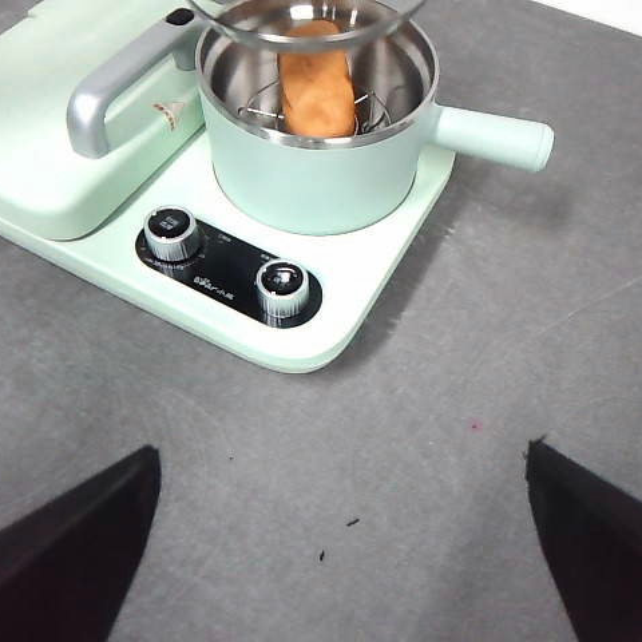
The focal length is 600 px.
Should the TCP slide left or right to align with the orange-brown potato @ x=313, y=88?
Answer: My answer: left.
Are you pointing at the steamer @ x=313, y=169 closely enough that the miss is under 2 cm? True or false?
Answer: false
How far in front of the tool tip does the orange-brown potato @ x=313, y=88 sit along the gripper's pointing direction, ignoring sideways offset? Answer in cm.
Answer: 31 cm from the fingertips.
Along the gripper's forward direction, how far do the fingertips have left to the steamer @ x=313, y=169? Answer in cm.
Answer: Around 27 cm to go.
